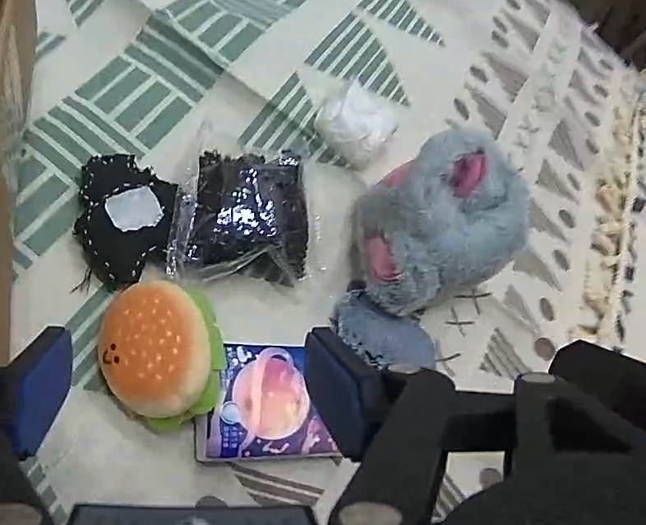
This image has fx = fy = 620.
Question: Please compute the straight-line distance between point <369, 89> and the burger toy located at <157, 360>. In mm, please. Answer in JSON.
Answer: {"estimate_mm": 201}

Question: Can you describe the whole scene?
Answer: Several objects lie on a pale cloth with green and grey patterns. There is a toy burger with a smiling face, a fluffy grey and pink plush, a black stitched fabric piece with a white patch, a clear packet of something dark, a crumpled white item and a purple box or booklet with a pink planet on it. Dark gripper parts show along the bottom of the view.

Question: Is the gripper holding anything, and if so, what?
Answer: Nothing appears to be held.

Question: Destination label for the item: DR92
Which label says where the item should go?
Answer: The item should go to DR92.

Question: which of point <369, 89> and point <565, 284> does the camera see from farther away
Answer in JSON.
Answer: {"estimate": "point <565, 284>"}

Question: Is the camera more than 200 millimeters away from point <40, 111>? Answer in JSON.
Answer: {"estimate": true}

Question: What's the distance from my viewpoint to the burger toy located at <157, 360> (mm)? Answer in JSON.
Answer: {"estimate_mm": 235}

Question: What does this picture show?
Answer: A robot gripper is above a patterned cloth with a few small items on it, including soft toys and a plastic packet.

